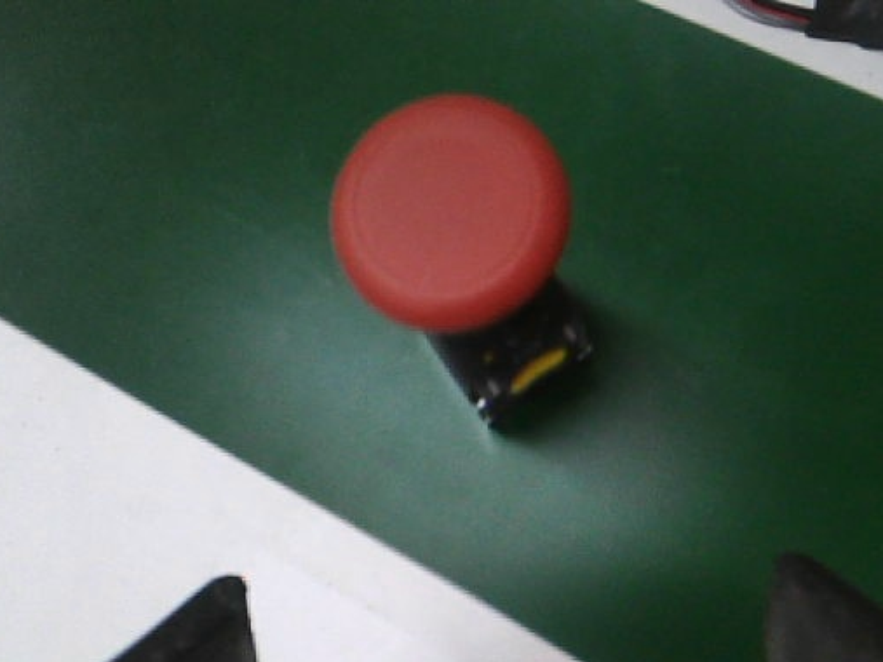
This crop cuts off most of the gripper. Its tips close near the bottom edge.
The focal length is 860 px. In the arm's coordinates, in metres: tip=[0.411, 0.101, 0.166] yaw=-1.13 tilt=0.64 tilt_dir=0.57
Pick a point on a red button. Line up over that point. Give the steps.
Red button: at (450, 199)
Where the gripper would land: (556, 634)
Error right in the image ~ -0.009 m
Error up in the image ~ 0.065 m
Image right, in the arm's axes = (cos(yaw), sin(yaw)) = (cos(-1.13), sin(-1.13)) = (0.427, -0.904)
Image up, in the arm's axes = (-sin(yaw), cos(yaw)) = (0.904, 0.427)
Move = error right * image right + error up * image up = -0.009 * (0.427, -0.904) + 0.065 * (0.904, 0.427) = (0.055, 0.036) m
New position = tip + move = (0.411, 0.101) + (0.055, 0.036) = (0.466, 0.137) m
Length of the move = sqrt(0.055**2 + 0.036**2) = 0.066 m
Lined up before the move (within 0.02 m)? 0.066 >= 0.02, so no
